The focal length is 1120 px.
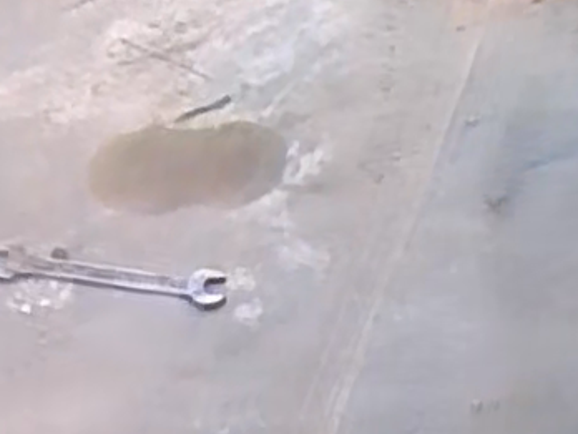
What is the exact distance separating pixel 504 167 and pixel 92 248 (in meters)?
0.290

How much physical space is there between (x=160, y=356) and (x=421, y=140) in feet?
0.819

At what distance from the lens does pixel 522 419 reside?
662mm

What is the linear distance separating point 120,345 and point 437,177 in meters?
0.244

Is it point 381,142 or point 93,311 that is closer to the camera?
point 93,311

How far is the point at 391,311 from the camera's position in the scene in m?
0.707

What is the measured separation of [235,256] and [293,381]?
105mm

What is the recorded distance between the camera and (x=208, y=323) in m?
0.711

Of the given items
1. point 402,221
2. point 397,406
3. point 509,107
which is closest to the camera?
point 397,406

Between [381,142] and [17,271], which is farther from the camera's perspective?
[381,142]

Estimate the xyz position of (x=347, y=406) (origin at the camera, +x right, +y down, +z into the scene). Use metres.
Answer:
(0.035, 0.114, 0.669)

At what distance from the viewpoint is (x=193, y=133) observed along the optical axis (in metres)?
0.815

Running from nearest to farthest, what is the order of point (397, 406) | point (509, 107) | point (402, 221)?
point (397, 406), point (402, 221), point (509, 107)

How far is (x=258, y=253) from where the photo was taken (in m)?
0.746

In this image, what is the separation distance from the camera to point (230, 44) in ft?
2.843

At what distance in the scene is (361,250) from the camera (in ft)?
2.413

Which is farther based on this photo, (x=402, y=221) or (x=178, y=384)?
(x=402, y=221)

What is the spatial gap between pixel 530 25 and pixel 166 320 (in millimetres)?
384

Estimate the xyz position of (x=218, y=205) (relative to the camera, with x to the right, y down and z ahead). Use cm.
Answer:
(-4.9, -0.8, 77.0)

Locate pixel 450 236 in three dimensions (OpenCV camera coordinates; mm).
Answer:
(107, 14, 745)

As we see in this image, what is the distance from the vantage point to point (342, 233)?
0.750 metres

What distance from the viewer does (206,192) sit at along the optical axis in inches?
30.56

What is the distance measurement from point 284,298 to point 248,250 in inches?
1.85
